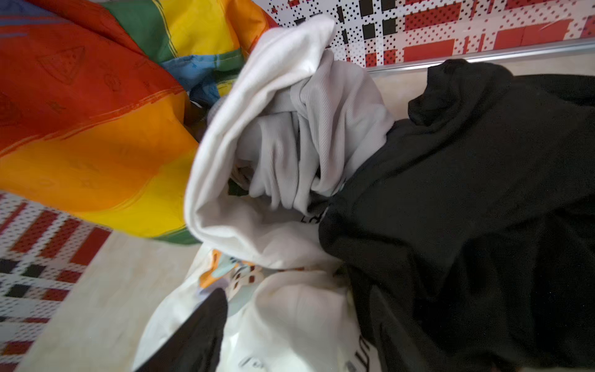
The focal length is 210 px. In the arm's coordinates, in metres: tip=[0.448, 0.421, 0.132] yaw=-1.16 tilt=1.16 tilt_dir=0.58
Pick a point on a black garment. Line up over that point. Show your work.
Black garment: pixel (457, 225)
Going straight down, the gripper lands at: (304, 303)
Gap right in the image ≈ 0.075 m
Gap up in the image ≈ 0.024 m
Image right, in the arm's axes = (cos(yaw), sin(yaw)) = (cos(-1.16), sin(-1.16)) = (0.399, -0.917)
Image up, in the arm's axes = (-sin(yaw), cos(yaw)) = (0.917, 0.399)
Move = gap right × image right + gap up × image up = 0.075 × (0.399, -0.917) + 0.024 × (0.917, 0.399) = (0.052, -0.059) m
Target = tip + move = (0.448, 0.421) + (0.052, -0.059) = (0.500, 0.362) m
Length of the move = √(0.052² + (-0.059)²) = 0.079 m
Lined up before moving (within 0.02 m)? 0.079 ≥ 0.02, so no
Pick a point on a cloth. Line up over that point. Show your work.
Cloth: pixel (325, 121)
Going straight down, the gripper lands at: (304, 303)
Gap right in the image ≈ 0.024 m
Gap up in the image ≈ 0.093 m
Image right, in the arm's axes = (cos(yaw), sin(yaw)) = (cos(-1.16), sin(-1.16)) = (0.399, -0.917)
Image up, in the arm's axes = (-sin(yaw), cos(yaw)) = (0.917, 0.399)
Move = gap right × image right + gap up × image up = 0.024 × (0.399, -0.917) + 0.093 × (0.917, 0.399) = (0.095, 0.015) m
Target = tip + move = (0.448, 0.421) + (0.095, 0.015) = (0.543, 0.436) m
Length of the move = √(0.095² + 0.015²) = 0.096 m
Lined up before moving (within 0.02 m)? 0.096 ≥ 0.02, so no
